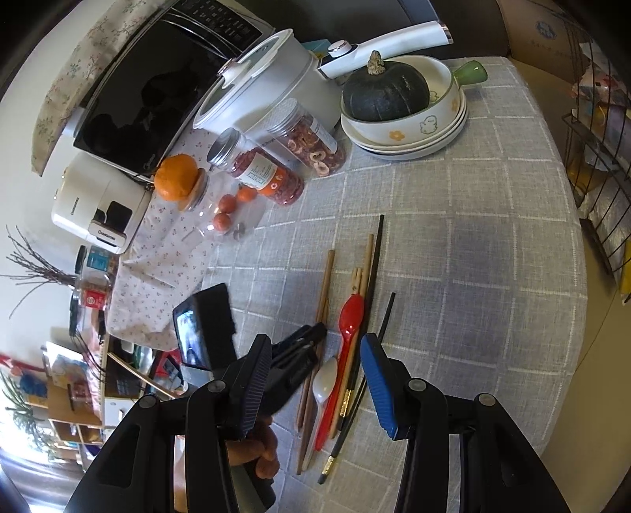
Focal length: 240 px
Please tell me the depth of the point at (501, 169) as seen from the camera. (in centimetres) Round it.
Roughly 19 cm
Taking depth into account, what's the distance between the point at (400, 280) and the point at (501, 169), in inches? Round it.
Roughly 7 in
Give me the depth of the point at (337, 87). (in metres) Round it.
Roughly 0.31 m
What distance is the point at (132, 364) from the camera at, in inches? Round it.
Roughly 32 in
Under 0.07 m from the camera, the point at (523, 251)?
No
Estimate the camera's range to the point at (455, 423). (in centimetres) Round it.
Roughly 6 cm
